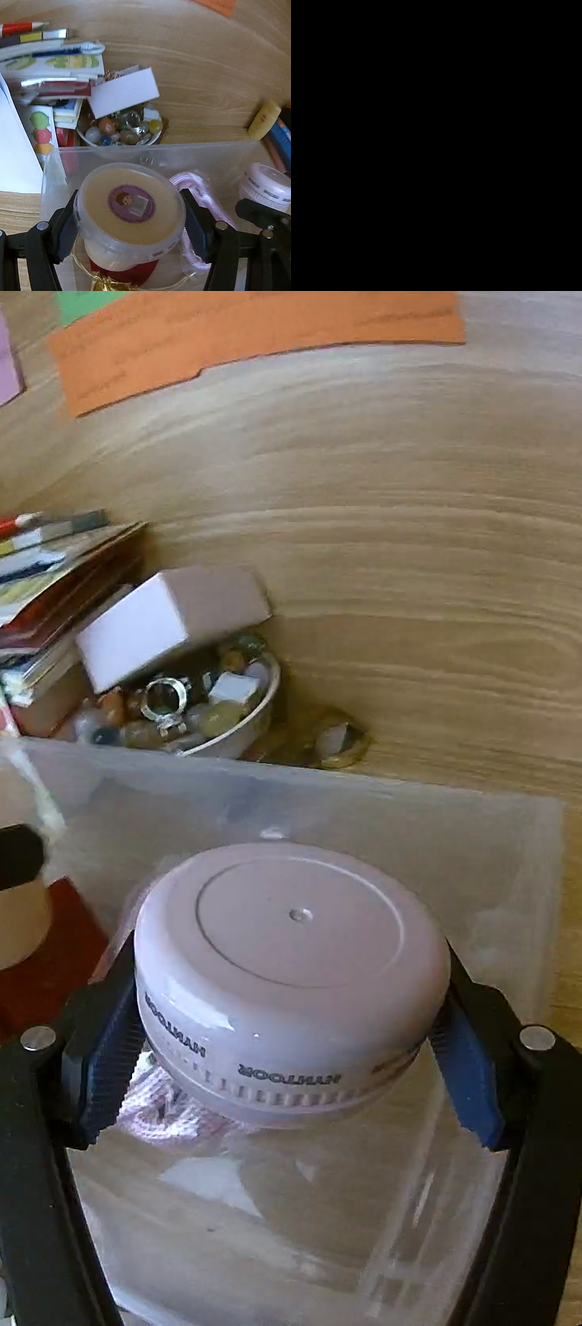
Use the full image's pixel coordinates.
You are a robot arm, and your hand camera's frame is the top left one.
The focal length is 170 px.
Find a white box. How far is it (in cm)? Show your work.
Location: (124, 92)
Opposite edges: (89, 104), (155, 81)
Size in pixels = √((155 - 89)² + (104 - 81)²) = 70 px
Real size ≈ 7.1 cm
Distance from the camera = focal length · real size / size in pixels = 170 · 7.1 / 70 = 17.2 cm
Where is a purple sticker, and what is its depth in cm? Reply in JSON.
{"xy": [129, 205], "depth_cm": 8.9}
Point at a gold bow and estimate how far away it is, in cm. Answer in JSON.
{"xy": [113, 288], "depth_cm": 10.9}
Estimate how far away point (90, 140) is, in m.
0.173
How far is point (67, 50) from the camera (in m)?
0.123
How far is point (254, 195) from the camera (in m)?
0.115
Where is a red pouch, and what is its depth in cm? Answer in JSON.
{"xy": [146, 270], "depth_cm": 12.8}
